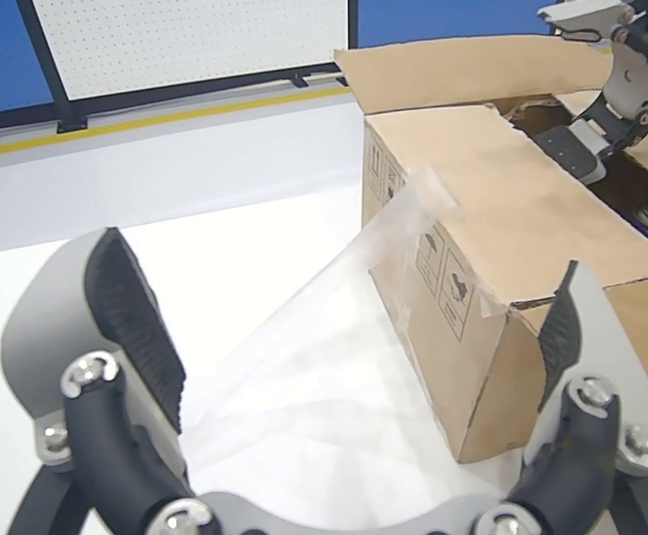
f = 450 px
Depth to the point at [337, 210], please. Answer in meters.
0.541
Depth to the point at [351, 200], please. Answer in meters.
0.555
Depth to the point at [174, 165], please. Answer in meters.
1.853
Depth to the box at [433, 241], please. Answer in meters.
0.279
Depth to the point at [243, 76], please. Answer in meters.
2.294
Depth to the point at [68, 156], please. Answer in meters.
1.930
